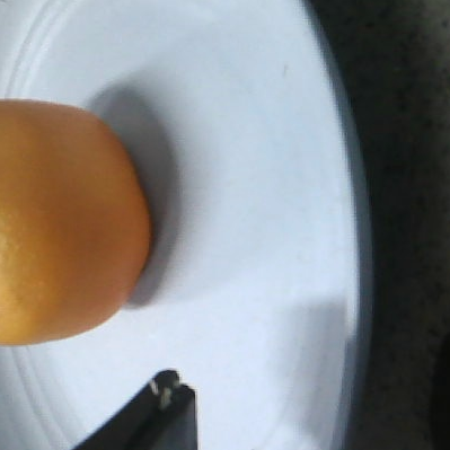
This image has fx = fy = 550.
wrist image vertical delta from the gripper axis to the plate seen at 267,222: Up by 2.6 cm.
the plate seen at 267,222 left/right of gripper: Left.
